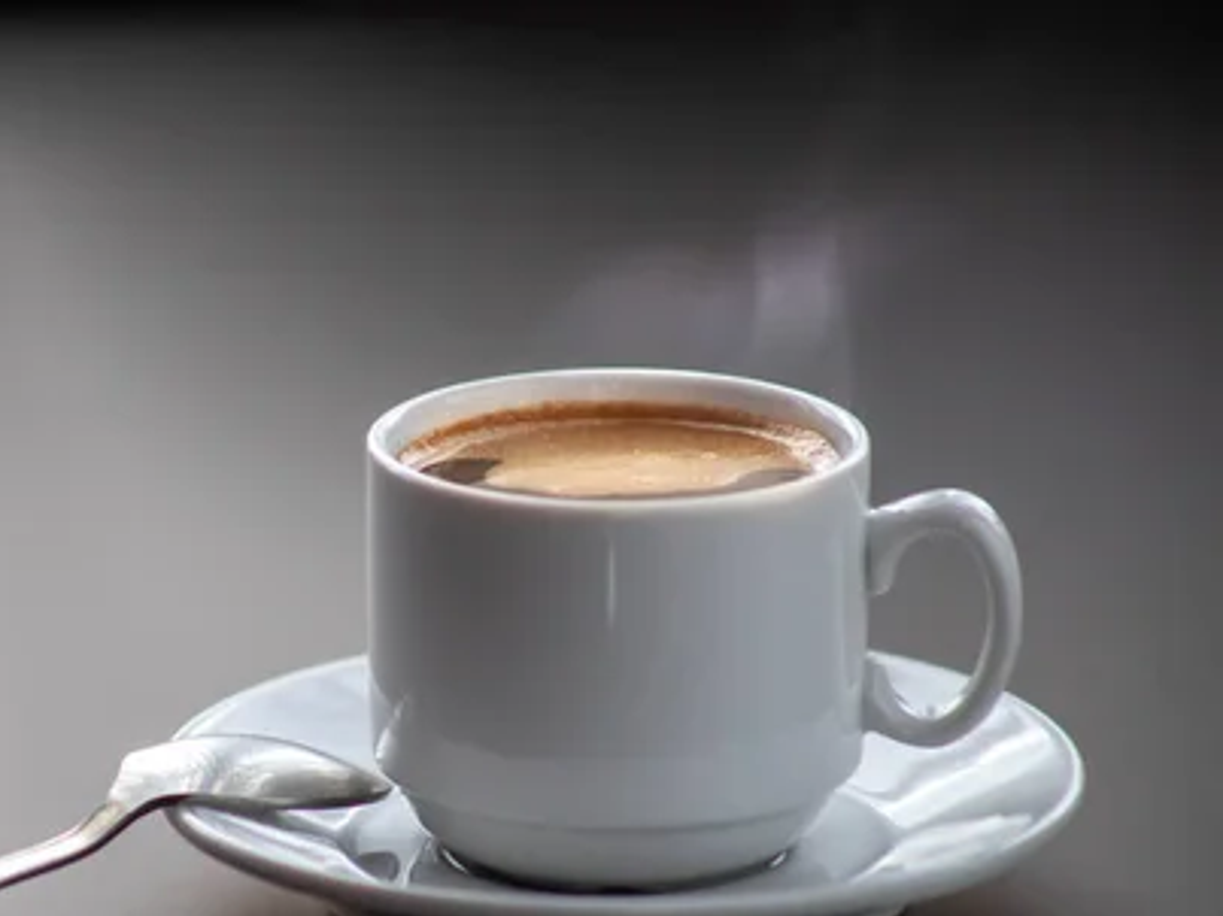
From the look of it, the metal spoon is 0.641 meters from the camera.
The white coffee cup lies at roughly 0.613 meters from the camera.
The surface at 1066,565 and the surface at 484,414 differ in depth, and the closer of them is the surface at 484,414.
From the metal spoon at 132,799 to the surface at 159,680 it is 0.121 meters.
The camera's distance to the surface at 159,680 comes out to 0.762 meters.
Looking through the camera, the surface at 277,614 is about 0.795 meters away.
